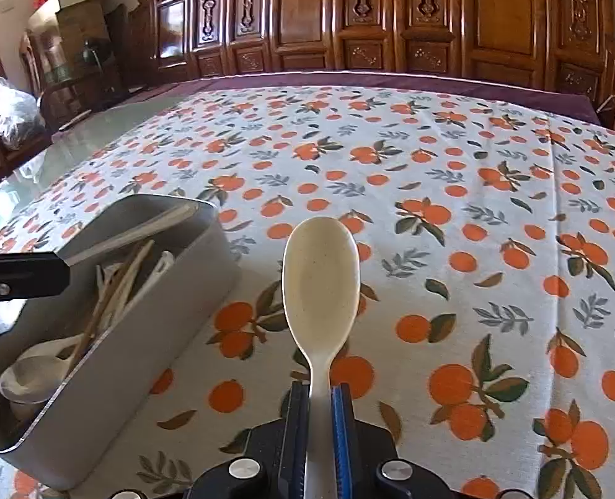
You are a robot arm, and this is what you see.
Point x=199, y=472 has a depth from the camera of 16 cm.
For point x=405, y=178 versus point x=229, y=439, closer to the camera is point x=229, y=439.
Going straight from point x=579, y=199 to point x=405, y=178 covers 17 cm.
